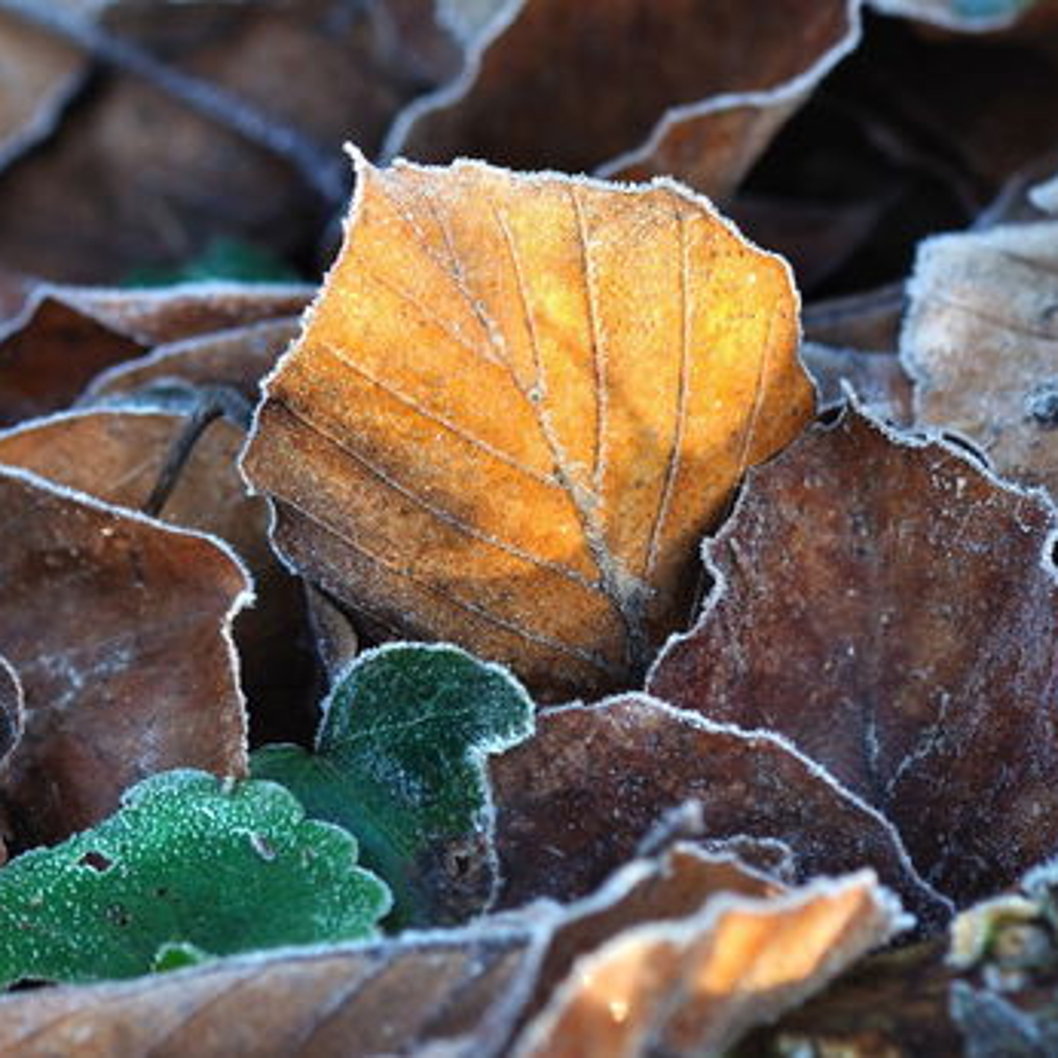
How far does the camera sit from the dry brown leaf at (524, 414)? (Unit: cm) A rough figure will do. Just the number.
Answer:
28
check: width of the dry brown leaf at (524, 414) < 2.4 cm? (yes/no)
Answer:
No.
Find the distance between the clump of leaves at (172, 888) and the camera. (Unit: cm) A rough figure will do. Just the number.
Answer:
26
